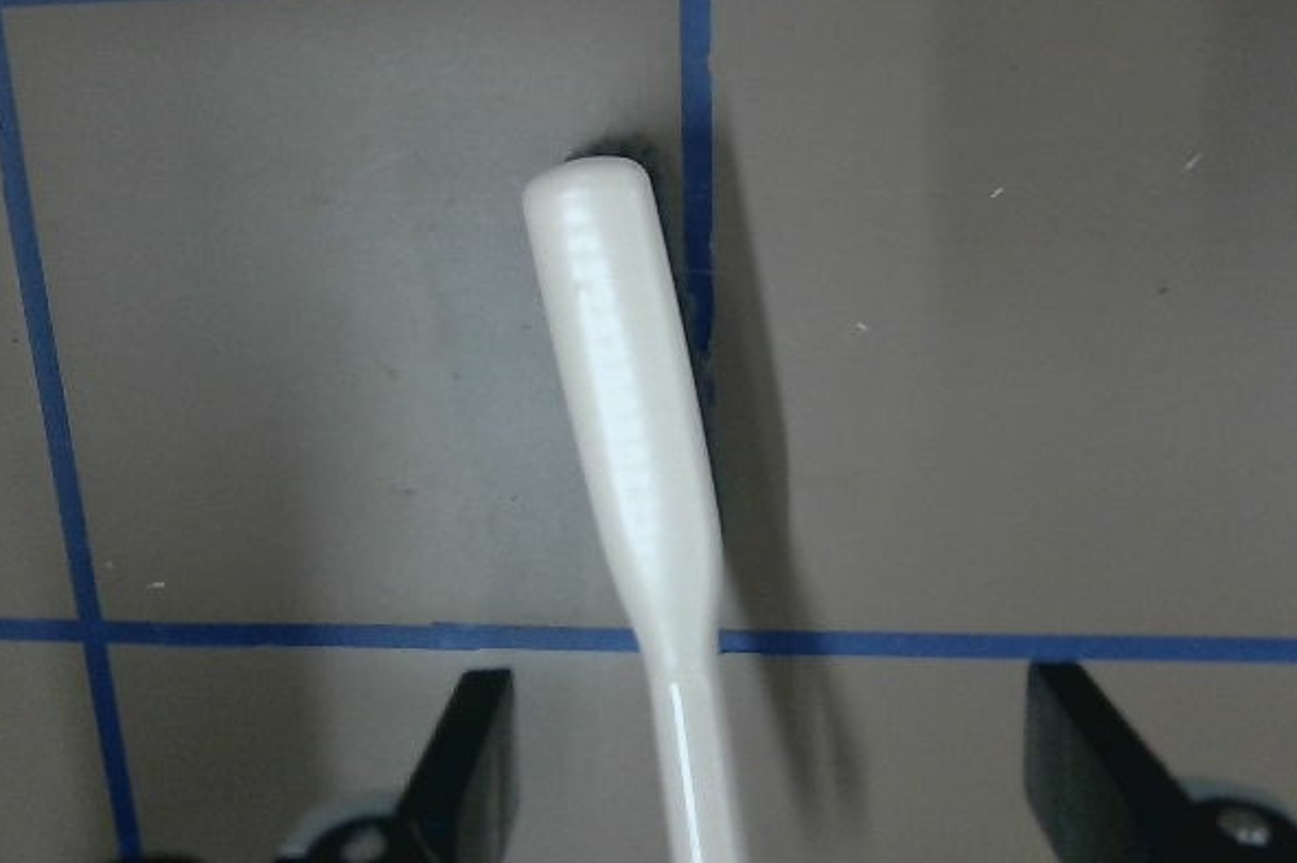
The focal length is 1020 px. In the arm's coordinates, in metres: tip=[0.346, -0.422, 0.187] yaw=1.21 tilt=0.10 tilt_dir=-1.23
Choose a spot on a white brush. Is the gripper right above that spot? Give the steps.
White brush: at (590, 211)
Spot straight below the gripper: (774, 411)
Gap right in the picture ≈ -0.050 m
Gap up in the picture ≈ 0.074 m
Picture right, in the arm's axes = (cos(yaw), sin(yaw)) = (cos(1.21), sin(1.21)) = (0.353, 0.936)
Picture up, in the arm's axes = (-sin(yaw), cos(yaw)) = (-0.936, 0.353)
Move = gap right × picture right + gap up × picture up = -0.050 × (0.353, 0.936) + 0.074 × (-0.936, 0.353) = (-0.087, -0.021) m
Goal = tip + move = (0.346, -0.422) + (-0.087, -0.021) = (0.259, -0.443) m
Distance to move = √((-0.087)² + (-0.021)²) = 0.089 m
Lined up (within 0.02 m)? 0.089 ≥ 0.02, so no
